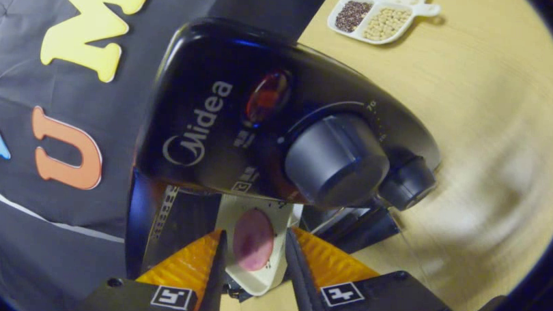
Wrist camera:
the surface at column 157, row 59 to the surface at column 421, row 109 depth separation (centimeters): 24.9
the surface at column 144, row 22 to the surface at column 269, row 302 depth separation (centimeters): 10.3
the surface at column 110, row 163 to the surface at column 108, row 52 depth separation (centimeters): 14.8
